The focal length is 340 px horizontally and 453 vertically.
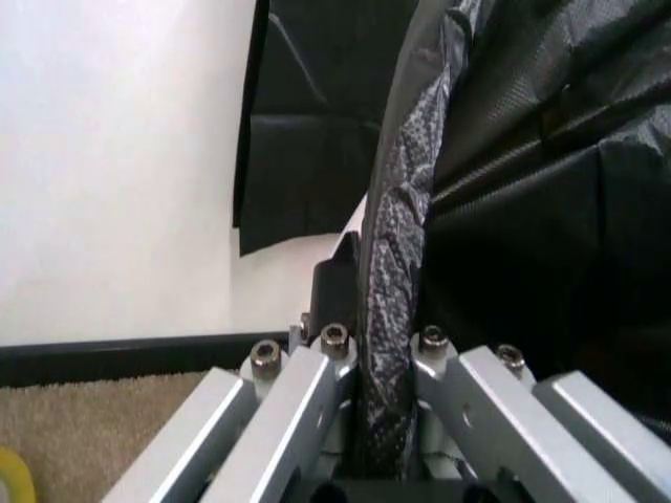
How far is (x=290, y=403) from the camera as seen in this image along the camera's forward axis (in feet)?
0.23

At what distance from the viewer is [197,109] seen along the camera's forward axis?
321 mm

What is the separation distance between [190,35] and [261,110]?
7.6 cm

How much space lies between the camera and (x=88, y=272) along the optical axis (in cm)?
36.2

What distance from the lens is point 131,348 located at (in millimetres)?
424

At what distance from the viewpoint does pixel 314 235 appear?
41.7 centimetres

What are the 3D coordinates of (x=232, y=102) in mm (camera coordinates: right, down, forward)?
(-98, -111, 330)

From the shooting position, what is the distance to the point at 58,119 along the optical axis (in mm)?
284

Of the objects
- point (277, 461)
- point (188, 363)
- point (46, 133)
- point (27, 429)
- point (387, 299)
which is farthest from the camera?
point (188, 363)

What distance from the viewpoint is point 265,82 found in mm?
286

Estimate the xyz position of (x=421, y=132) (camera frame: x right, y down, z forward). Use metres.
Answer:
(0.024, -0.025, 0.092)

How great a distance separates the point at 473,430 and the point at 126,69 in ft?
1.07

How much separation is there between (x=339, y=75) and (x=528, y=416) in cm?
29.2

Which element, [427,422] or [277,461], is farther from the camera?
[427,422]

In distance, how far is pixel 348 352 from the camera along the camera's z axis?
0.09m

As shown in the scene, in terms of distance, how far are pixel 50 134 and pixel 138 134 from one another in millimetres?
67

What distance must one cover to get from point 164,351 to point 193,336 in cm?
3.8

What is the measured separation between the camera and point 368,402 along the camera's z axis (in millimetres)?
88

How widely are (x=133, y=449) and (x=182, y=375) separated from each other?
0.299 feet

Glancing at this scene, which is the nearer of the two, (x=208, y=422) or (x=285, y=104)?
(x=208, y=422)

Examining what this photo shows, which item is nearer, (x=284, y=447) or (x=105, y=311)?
(x=284, y=447)

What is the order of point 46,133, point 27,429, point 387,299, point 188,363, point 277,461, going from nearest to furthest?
point 277,461 → point 387,299 → point 46,133 → point 27,429 → point 188,363

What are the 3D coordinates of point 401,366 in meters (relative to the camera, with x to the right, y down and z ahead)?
(0.018, 0.022, 0.087)
